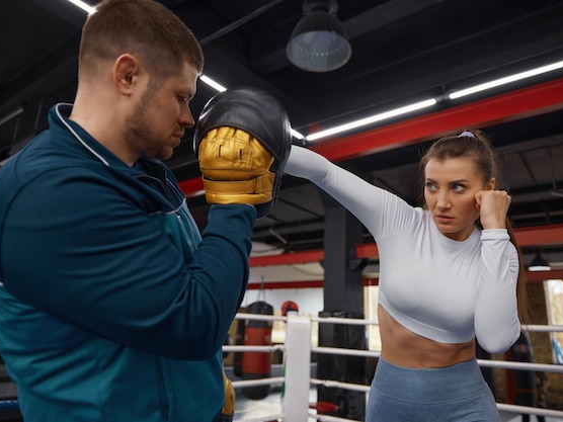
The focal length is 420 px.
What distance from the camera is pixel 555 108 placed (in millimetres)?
3723

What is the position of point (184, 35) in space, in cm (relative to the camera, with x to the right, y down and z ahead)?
(-18, -33, 79)

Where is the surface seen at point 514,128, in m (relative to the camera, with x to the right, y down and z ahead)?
(2.88, -1.02, 5.20)

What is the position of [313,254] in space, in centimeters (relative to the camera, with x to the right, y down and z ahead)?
(60, 81, 793)

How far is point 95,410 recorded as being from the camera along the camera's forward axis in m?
0.62

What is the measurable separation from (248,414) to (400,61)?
5.32 metres

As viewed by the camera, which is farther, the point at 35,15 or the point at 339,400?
the point at 339,400

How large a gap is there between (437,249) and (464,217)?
0.14 metres

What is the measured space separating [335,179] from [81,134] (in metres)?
0.86

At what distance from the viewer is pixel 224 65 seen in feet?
13.5

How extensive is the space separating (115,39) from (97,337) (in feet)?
1.66

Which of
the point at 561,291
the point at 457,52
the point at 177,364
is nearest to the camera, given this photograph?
the point at 177,364

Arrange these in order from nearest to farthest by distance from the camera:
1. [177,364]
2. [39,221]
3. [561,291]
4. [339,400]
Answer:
1. [39,221]
2. [177,364]
3. [339,400]
4. [561,291]

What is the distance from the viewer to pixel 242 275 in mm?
669

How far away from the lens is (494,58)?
3.93 metres

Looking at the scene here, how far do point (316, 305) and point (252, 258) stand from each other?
5916 mm

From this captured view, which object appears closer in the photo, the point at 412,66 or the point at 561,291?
the point at 412,66

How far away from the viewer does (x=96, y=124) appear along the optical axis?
2.48ft

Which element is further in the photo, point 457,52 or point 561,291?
point 561,291

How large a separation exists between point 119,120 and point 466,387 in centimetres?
126

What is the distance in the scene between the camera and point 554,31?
11.8 ft

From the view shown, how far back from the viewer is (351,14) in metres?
3.69

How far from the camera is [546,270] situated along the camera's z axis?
8.27 m
